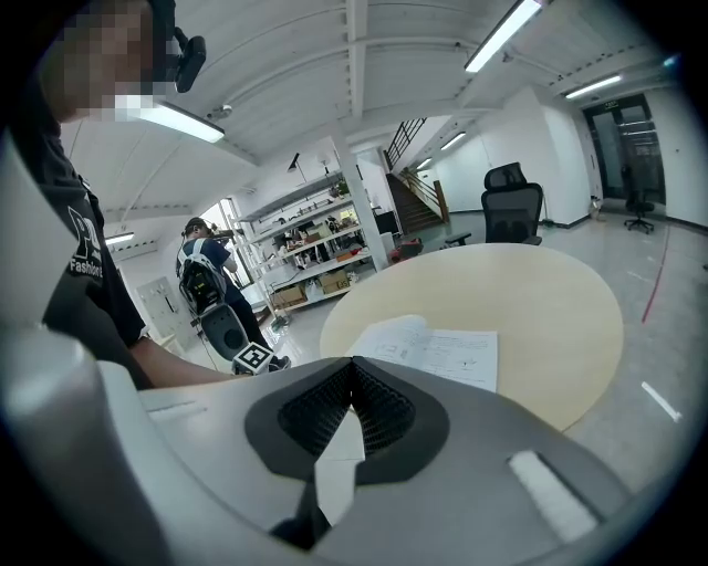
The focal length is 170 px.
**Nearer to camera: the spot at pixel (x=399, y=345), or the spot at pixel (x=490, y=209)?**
The spot at pixel (x=399, y=345).

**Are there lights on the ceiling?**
Yes, there are long, bright lights on the ceiling.

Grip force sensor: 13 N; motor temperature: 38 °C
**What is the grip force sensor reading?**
13 N

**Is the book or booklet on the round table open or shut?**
Lying open

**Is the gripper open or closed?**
The gripper is closed, with its black fingers meeting at the tips.

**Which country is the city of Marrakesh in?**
Marrakesh is in Morocco.

